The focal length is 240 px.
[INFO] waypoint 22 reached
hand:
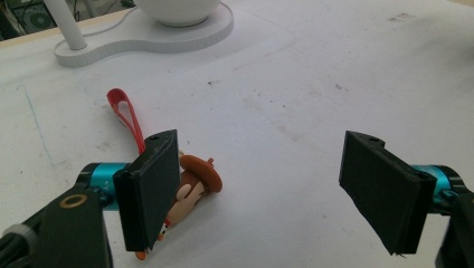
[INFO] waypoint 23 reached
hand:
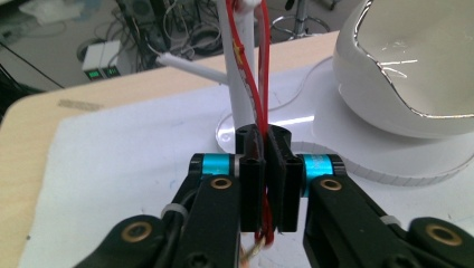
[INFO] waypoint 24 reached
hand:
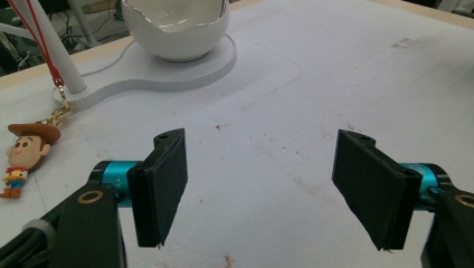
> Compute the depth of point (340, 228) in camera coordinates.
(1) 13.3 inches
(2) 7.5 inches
2
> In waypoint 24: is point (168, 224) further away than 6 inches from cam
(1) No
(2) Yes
1
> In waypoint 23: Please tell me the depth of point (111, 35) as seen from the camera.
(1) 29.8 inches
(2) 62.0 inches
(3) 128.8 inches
2
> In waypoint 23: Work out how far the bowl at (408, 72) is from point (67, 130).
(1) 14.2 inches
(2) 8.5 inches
1
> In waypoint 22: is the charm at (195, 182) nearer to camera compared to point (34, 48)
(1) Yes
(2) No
1
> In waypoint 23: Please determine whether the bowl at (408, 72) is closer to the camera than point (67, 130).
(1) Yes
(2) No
1
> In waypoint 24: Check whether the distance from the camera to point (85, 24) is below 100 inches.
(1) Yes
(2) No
1
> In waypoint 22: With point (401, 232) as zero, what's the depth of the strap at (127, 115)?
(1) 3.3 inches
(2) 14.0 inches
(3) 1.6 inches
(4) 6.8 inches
4
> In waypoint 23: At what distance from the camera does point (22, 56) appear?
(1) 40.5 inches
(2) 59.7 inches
2
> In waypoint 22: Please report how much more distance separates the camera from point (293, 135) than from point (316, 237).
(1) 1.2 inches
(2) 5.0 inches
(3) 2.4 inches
3
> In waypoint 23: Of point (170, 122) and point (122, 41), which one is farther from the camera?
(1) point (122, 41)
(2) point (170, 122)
1
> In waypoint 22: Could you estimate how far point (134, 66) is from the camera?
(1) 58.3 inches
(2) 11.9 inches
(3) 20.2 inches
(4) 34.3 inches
2
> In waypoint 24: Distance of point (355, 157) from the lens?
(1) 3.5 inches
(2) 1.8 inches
1
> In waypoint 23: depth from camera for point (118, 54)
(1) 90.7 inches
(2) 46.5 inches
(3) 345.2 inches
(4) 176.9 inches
2
